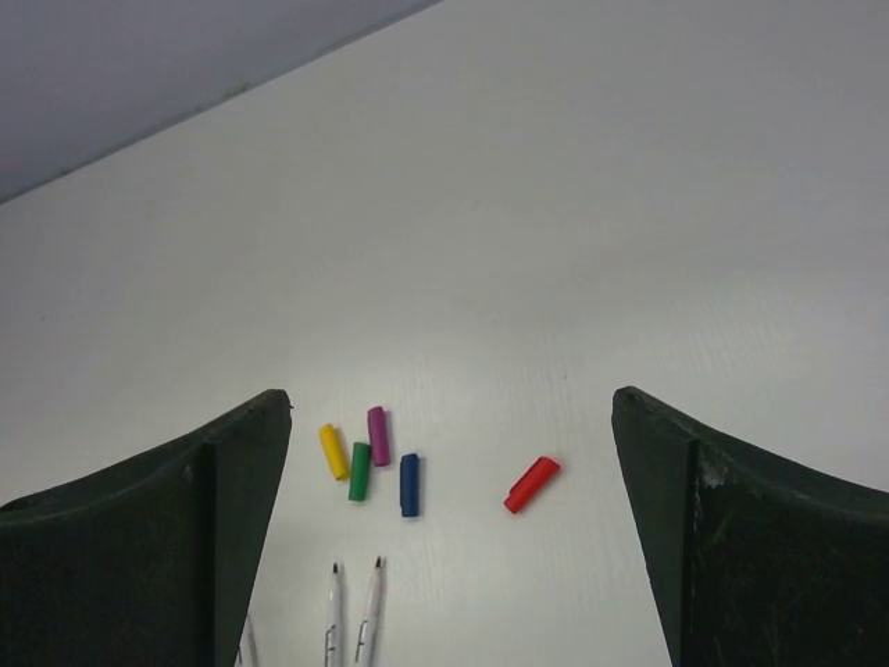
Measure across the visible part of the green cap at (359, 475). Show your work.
Actual size ~ 3.9 cm
Opposite edges: (357, 501), (362, 444)
Size in pixels = sqrt((362 - 357)**2 + (501 - 444)**2) = 57 px
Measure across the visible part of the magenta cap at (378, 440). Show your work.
Actual size ~ 4.2 cm
Opposite edges: (375, 407), (381, 466)
Size in pixels = sqrt((381 - 375)**2 + (466 - 407)**2) = 59 px
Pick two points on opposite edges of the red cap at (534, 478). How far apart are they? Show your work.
Actual size ~ 4.0 cm
Opposite edges: (507, 507), (552, 460)
Size in pixels = sqrt((552 - 507)**2 + (507 - 460)**2) = 65 px
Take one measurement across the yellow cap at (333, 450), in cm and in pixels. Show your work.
Actual size ~ 4.3 cm
Opposite edges: (324, 425), (344, 478)
Size in pixels = sqrt((344 - 324)**2 + (478 - 425)**2) = 57 px
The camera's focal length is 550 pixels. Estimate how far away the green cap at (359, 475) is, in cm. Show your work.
Distance from the camera = focal length * actual size / size in pixels = 550 * 3.9 / 57 = 37.6 cm
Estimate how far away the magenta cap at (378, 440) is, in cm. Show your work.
Distance from the camera = focal length * actual size / size in pixels = 550 * 4.2 / 59 = 39.2 cm
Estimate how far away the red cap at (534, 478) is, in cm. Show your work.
Distance from the camera = focal length * actual size / size in pixels = 550 * 4.0 / 65 = 33.8 cm
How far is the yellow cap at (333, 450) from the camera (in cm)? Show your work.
Distance from the camera = focal length * actual size / size in pixels = 550 * 4.3 / 57 = 41.5 cm
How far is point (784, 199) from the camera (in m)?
0.339
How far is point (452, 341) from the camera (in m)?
0.400
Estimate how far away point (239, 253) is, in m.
0.524
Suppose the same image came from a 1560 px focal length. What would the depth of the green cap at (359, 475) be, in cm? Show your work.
Distance from the camera = focal length * actual size / size in pixels = 1560 * 3.9 / 57 = 106.7 cm
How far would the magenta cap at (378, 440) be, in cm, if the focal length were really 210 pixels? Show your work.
Distance from the camera = focal length * actual size / size in pixels = 210 * 4.2 / 59 = 14.9 cm
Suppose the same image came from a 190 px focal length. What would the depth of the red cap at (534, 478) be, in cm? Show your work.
Distance from the camera = focal length * actual size / size in pixels = 190 * 4.0 / 65 = 11.7 cm
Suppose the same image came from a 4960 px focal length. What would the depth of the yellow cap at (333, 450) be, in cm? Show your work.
Distance from the camera = focal length * actual size / size in pixels = 4960 * 4.3 / 57 = 374.2 cm
